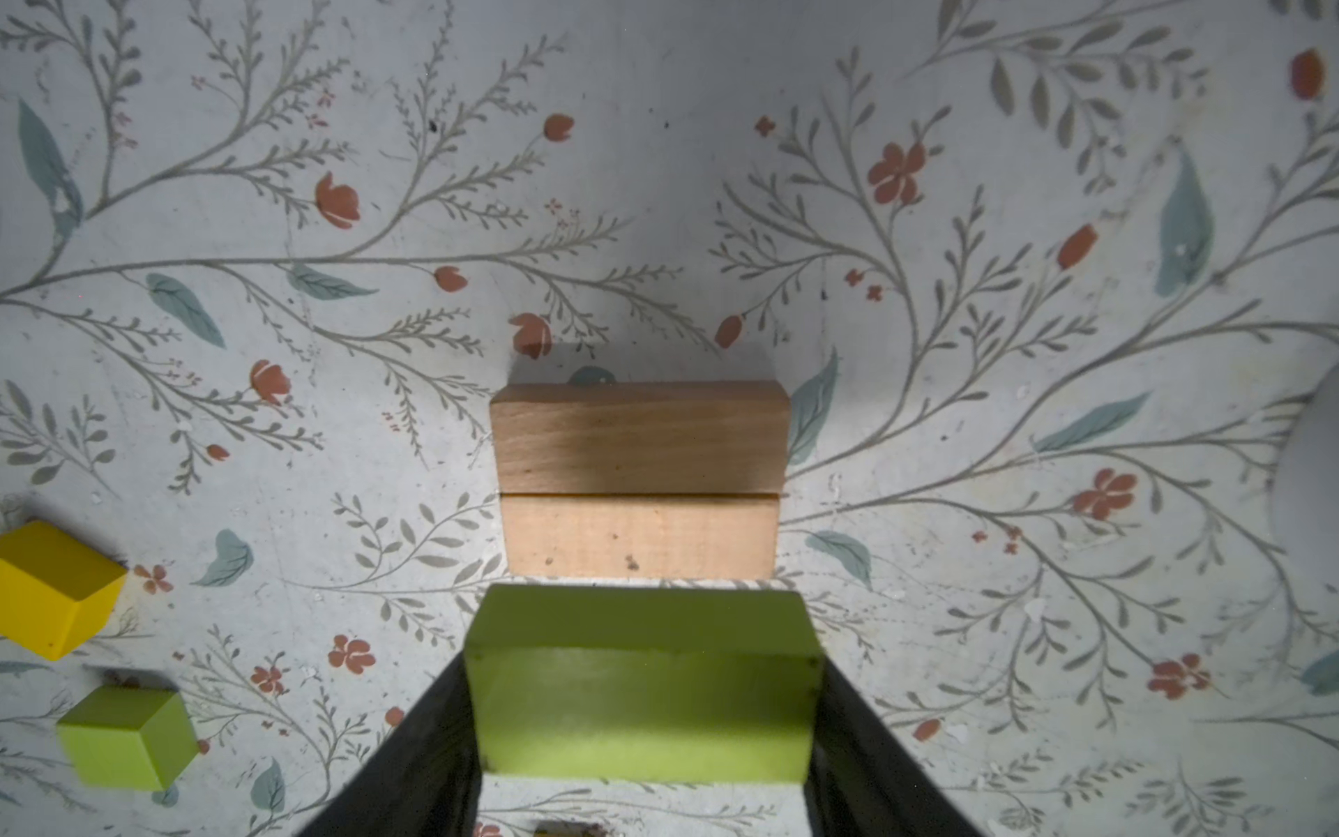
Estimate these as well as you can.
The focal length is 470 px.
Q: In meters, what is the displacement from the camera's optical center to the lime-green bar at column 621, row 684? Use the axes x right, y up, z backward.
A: (-0.004, -0.044, -0.080)
